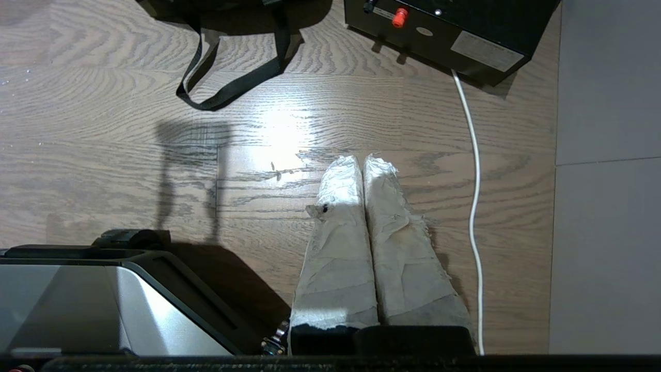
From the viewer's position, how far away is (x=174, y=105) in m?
0.582

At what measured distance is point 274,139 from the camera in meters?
0.579

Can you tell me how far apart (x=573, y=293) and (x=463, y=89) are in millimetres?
372

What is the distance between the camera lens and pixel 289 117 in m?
0.579

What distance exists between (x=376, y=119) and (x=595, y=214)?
0.359 meters

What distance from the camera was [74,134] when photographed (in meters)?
0.585

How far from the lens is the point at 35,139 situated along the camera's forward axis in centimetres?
58.5

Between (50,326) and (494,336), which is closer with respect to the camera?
(50,326)

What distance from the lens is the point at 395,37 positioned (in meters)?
0.532

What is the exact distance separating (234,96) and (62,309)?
38.9cm

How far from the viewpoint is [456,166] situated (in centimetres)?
56.7

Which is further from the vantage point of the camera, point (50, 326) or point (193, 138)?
point (193, 138)

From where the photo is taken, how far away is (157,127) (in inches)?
22.93

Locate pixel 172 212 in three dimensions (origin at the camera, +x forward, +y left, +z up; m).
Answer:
(0.582, 0.282, -0.044)

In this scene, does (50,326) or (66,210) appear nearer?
(50,326)

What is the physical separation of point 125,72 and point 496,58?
0.609 meters

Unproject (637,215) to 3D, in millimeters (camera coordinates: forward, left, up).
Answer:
(418, -387, -36)

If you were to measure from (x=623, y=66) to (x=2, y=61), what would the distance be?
3.269ft

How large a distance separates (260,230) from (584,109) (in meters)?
0.554

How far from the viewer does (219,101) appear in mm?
577

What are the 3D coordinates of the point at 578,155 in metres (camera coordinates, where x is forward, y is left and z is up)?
(0.516, -0.385, 0.050)
